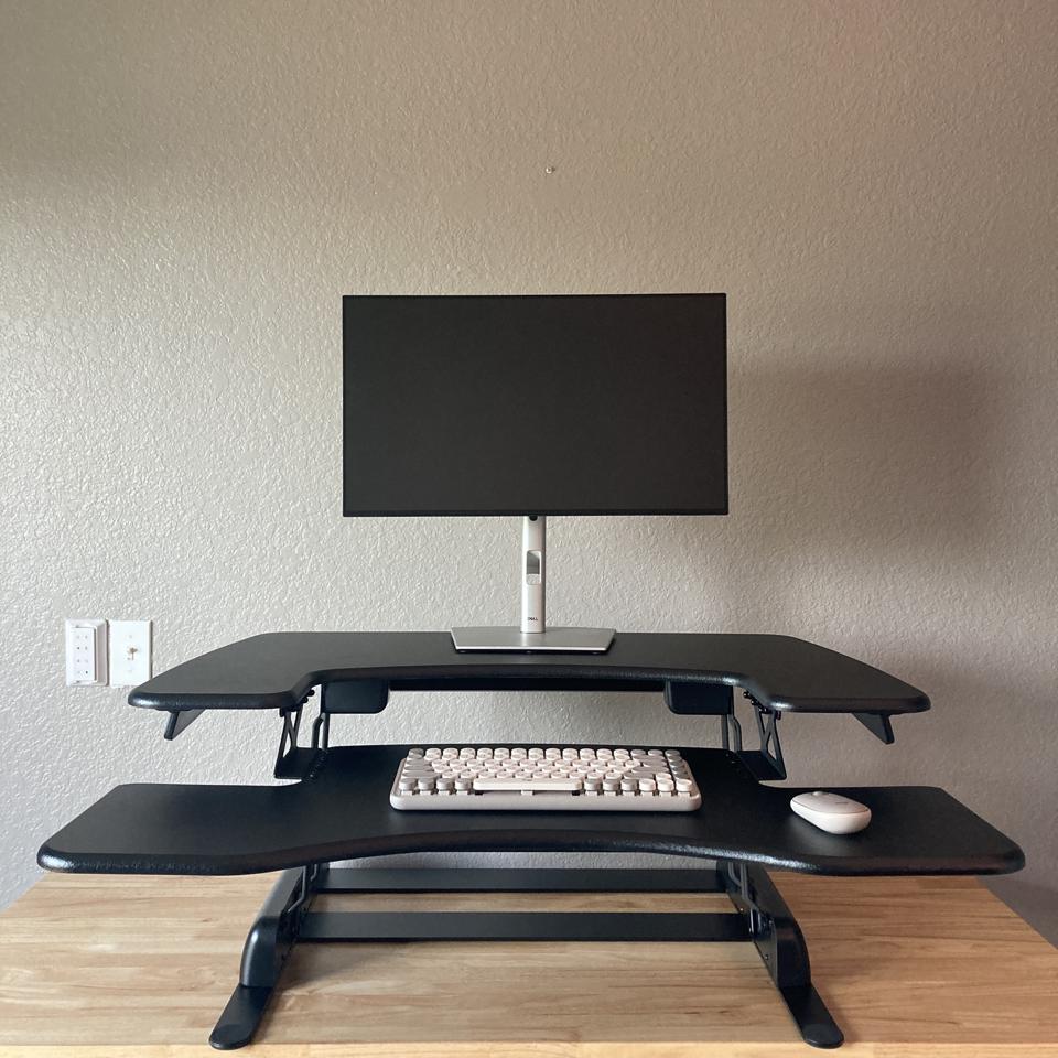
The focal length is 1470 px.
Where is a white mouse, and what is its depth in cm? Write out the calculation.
Location: (831, 811)
Edges: (790, 801), (870, 821)
Apparent span = √((870 - 790)² + (821 - 801)²) = 82 px
True span ≈ 8.5 cm
Distance from the camera = focal length × true span / apparent span = 1470 × 8.5 / 82 = 152.4 cm
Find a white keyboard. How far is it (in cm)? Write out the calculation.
Location: (543, 779)
Edges: (393, 779), (695, 784)
Apparent span = √((695 - 393)² + (784 - 779)²) = 302 px
True span ≈ 32.8 cm
Distance from the camera = focal length × true span / apparent span = 1470 × 32.8 / 302 = 159.7 cm
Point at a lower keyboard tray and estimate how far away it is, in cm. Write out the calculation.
Location: (375, 826)
Edges: (51, 839), (1016, 845)
Apparent span = √((1016 - 51)² + (845 - 839)²) = 965 px
True span ≈ 100.3 cm
Distance from the camera = focal length × true span / apparent span = 1470 × 100.3 / 965 = 152.8 cm
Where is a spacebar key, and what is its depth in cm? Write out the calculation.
Location: (530, 785)
Edges: (474, 784), (583, 785)
Apparent span = √((583 - 474)² + (785 - 784)²) = 109 px
True span ≈ 11.8 cm
Distance from the camera = focal length × true span / apparent span = 1470 × 11.8 / 109 = 159.1 cm
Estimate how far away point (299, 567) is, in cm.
201.7
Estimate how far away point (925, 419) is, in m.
2.011
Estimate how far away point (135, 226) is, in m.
2.014
